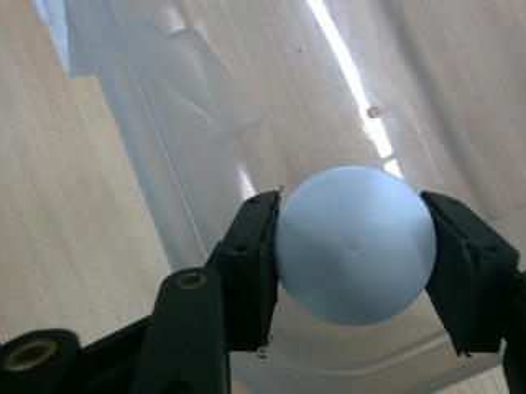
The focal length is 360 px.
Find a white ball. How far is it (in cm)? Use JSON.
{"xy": [355, 248], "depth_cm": 8.1}
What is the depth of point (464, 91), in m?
0.18
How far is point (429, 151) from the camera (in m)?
0.18
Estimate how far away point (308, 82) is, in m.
0.18
